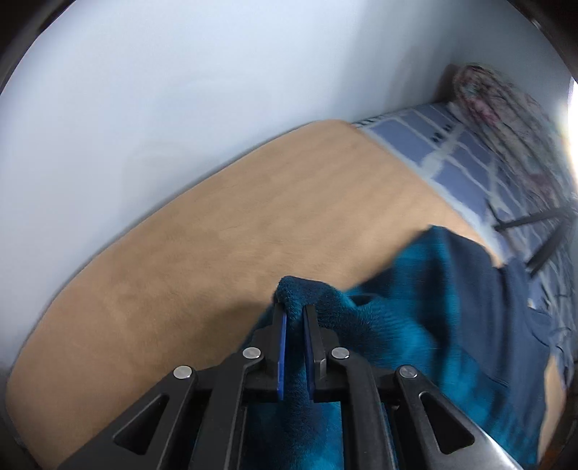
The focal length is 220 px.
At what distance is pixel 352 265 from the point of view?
20.4 centimetres

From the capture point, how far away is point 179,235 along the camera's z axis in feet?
0.64

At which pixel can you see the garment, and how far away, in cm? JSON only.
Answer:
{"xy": [415, 325], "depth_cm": 13.5}

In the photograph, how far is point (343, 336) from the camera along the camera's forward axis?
0.12 metres

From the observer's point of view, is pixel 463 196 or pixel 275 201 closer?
pixel 275 201

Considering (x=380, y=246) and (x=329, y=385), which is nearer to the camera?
(x=329, y=385)

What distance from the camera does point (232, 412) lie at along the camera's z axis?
46 millimetres

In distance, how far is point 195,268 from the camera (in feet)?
0.60

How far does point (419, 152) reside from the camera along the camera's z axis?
35.7 centimetres

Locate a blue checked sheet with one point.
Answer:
(462,163)

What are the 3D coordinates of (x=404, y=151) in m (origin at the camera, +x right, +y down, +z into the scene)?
(0.217, -0.183, 0.345)

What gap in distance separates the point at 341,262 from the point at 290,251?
0.159 ft

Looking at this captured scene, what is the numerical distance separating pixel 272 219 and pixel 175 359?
0.15 m

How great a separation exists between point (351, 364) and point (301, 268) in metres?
0.13

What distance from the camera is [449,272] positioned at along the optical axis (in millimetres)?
164

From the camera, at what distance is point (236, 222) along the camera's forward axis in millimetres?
208

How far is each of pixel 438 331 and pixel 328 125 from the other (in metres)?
0.31

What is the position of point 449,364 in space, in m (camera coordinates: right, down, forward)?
(0.120, 0.085, 0.118)

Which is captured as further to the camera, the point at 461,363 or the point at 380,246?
the point at 380,246
